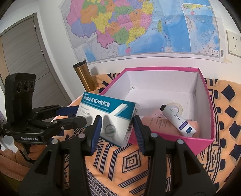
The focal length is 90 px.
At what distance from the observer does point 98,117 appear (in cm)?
10.9

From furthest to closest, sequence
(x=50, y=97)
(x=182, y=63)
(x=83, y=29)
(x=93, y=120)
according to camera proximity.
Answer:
(x=50, y=97) → (x=83, y=29) → (x=182, y=63) → (x=93, y=120)

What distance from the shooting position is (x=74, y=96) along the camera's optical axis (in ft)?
4.520

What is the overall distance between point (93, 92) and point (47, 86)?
1.076m

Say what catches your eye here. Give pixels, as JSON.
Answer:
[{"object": "open pink cardboard box", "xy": [202, 105]}]

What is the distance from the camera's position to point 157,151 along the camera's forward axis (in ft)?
0.182

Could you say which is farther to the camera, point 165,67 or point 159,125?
point 165,67

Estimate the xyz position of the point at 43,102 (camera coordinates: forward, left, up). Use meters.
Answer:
(1.076, 1.105, -0.122)

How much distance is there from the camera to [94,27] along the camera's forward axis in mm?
407

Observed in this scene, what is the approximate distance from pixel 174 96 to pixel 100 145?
303 millimetres

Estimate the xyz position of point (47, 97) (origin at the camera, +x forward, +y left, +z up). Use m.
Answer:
(1.120, 1.053, -0.038)

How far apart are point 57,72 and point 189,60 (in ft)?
4.998

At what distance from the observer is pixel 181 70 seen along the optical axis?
0.244 m

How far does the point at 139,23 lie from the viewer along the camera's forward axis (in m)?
0.277

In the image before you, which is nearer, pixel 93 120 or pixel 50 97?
pixel 93 120

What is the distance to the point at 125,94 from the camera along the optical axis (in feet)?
1.289

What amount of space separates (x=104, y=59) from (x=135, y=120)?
0.487m

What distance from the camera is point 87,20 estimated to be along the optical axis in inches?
15.34
